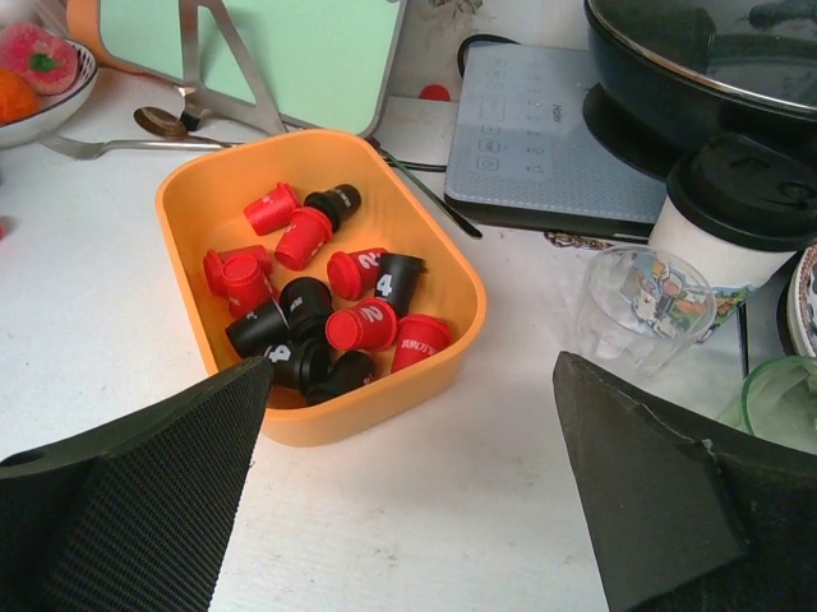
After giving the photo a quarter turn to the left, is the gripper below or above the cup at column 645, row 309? Below.
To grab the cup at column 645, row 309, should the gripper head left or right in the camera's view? Right.
